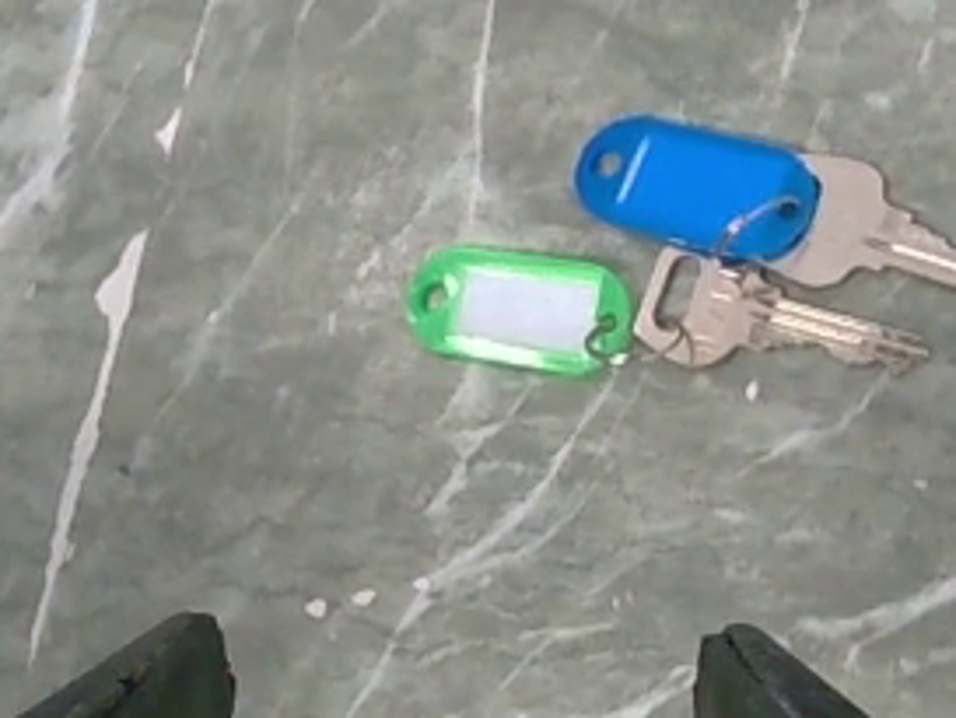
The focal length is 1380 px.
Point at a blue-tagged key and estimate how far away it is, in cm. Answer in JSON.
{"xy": [677, 183], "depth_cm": 25.8}
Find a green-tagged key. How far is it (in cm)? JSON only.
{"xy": [537, 313], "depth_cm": 26.8}
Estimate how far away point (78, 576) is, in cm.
30.5
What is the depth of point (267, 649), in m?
0.284
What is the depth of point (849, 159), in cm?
25.0
